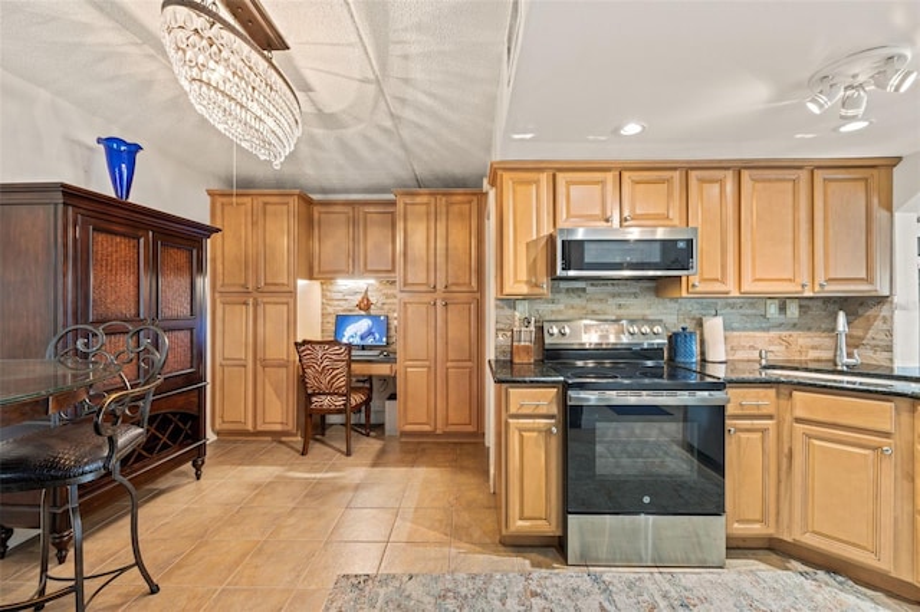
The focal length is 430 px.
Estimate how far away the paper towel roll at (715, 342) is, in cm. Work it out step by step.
Endpoints: (711, 316), (715, 363)
True span ~ 29.7 cm
Span in the image = sqrt((715 - 711)**2 + (363 - 316)**2) = 47 px
Distance from the camera = focal length * true span / span in the image = 430 * 29.7 / 47 = 271.7 cm
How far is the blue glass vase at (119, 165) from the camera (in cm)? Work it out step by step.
Endpoints: (120, 137), (120, 199)
True span ~ 38.7 cm
Span in the image = 199 - 137 = 62 px
Distance from the camera = focal length * true span / span in the image = 430 * 38.7 / 62 = 268.4 cm
